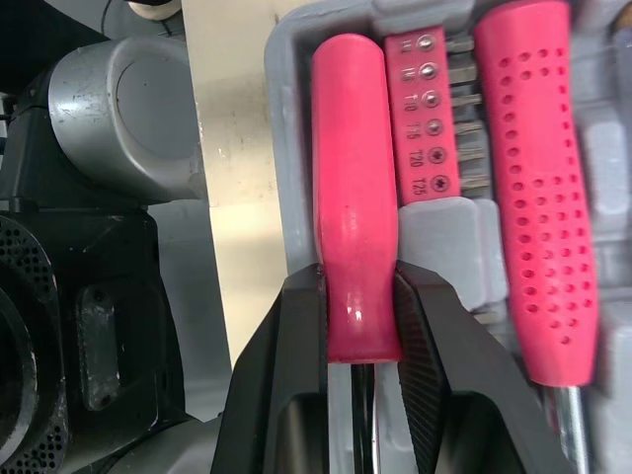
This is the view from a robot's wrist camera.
How far is the surface at column 297, row 203 from where the picture was taken in centimeters?
11.2 cm
Could you check which is nearer to the camera, the surface at column 95, row 429 or the surface at column 479, row 49?
The surface at column 479, row 49
Measured from the camera, is the surface at column 344, row 432 farther than the surface at column 106, row 408? Reply YES or NO.
NO
Identify the one closer to the camera: the surface at column 343, row 349 or the surface at column 451, row 360.
The surface at column 451, row 360
Please give distance of the surface at column 343, row 349 from the surface at column 106, row 408. Give it in centimeters.
15.9 cm
